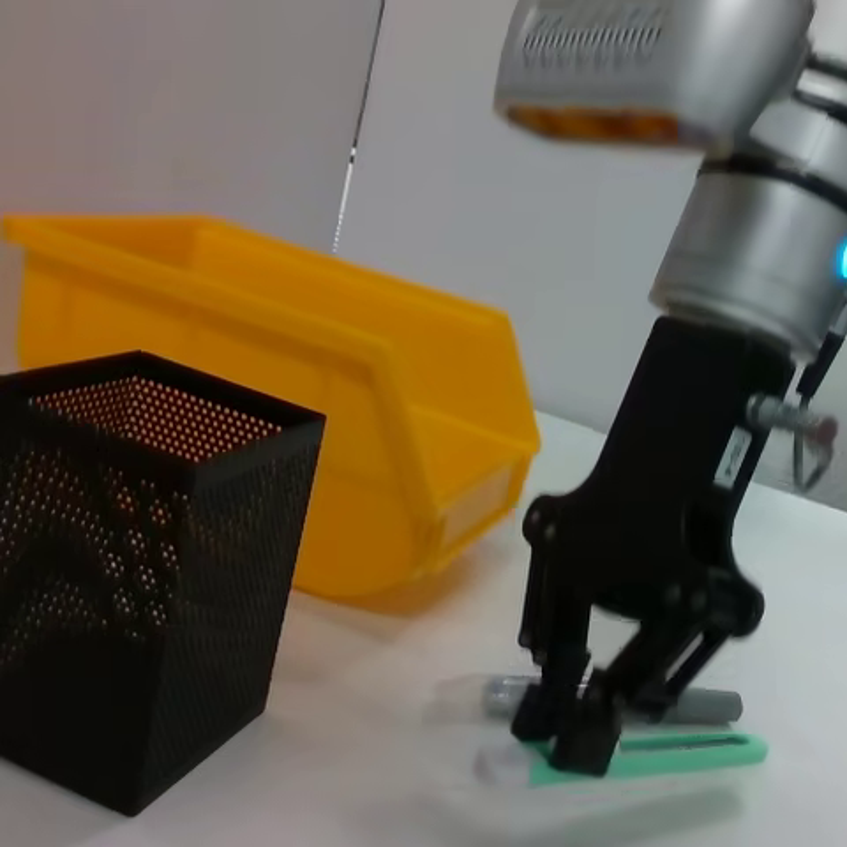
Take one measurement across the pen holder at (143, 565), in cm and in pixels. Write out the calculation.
Physical size ≈ 13.3 cm
Edge pixels: (79, 793), (172, 361)
Size in the image = √((172 - 79)² + (793 - 361)²) = 442 px
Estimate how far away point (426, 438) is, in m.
0.544
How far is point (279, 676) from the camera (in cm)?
39.2
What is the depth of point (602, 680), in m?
0.329
